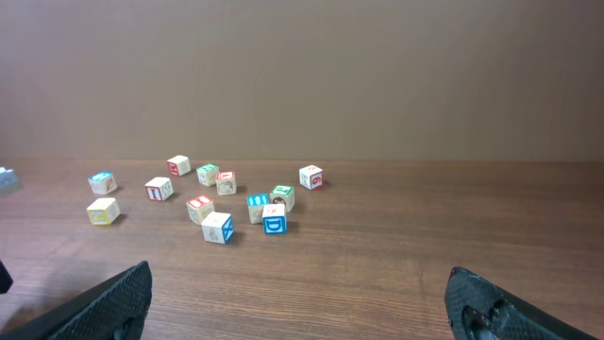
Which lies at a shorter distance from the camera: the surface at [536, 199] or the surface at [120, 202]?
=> The surface at [536, 199].
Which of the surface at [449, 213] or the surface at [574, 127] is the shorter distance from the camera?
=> The surface at [449, 213].
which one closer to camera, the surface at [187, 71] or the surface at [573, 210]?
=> The surface at [573, 210].
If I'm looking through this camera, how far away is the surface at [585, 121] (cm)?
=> 53.3 centimeters.
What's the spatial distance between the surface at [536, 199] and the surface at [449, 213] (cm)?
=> 14.2 centimeters.
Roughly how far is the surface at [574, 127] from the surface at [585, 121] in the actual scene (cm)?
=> 1.8 centimeters.
